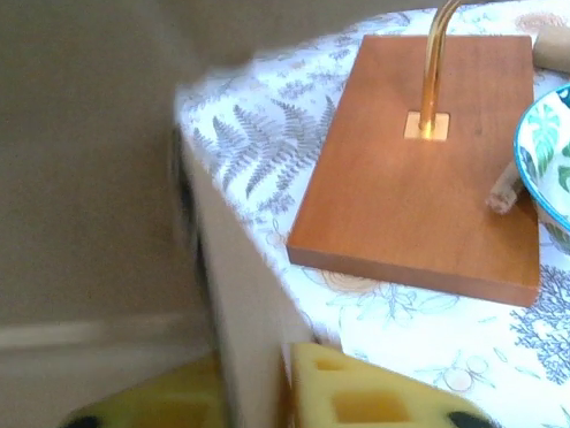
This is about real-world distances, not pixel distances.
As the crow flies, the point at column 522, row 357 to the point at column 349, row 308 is 3.1 inches.
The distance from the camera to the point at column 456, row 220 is 9.1 inches.
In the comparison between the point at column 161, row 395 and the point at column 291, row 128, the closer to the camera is the point at column 161, row 395.
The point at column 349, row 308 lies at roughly 9.1 inches from the camera.
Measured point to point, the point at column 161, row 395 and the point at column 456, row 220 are 7.7 inches apart.
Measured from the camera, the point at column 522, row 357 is 8.0 inches away.
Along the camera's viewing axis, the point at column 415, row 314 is 8.8 inches out.
